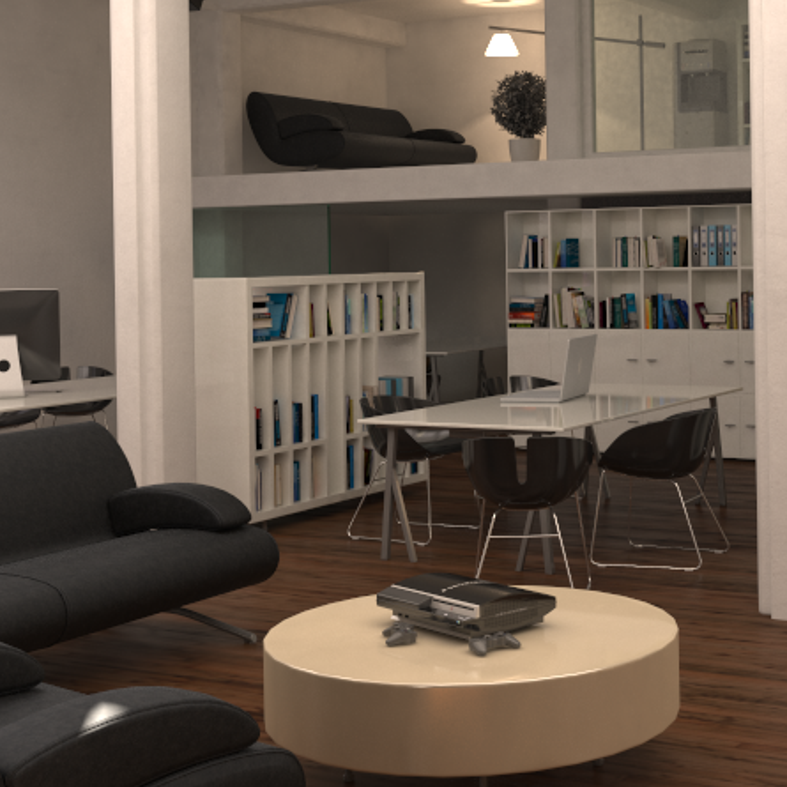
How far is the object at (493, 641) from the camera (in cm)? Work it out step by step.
Edge pixels: (469, 649), (518, 640)
Actual size ≈ 18.8 cm
Size in the image = √((518 − 469)² + (649 − 640)²) = 50 px
Focal length ≈ 1570 px
Distance from the camera = focal length × actual size ÷ size in the image = 1570 × 18.8 ÷ 50 = 590.3 cm
